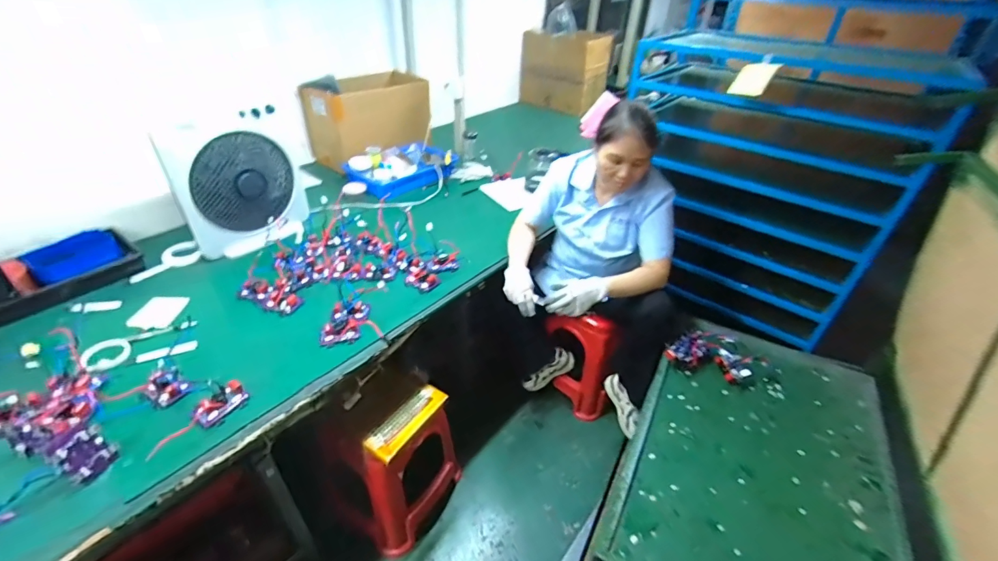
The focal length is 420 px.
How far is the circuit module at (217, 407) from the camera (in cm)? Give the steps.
Edges: (193, 422), (243, 386)
True span ~ 13.0 cm
Span in pixels = sqrt((243 - 193)**2 + (422 - 386)**2) = 62 px
Depth = focal length * true span / span in pixels = 420 * 13.0 / 62 = 88.1 cm
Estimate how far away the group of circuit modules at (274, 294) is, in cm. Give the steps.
Edges: (246, 281), (299, 307)
True span ~ 16.6 cm
Span in pixels = sqrt((299 - 246)**2 + (307 - 281)**2) = 59 px
Depth = focal length * true span / span in pixels = 420 * 16.6 / 59 = 118.2 cm
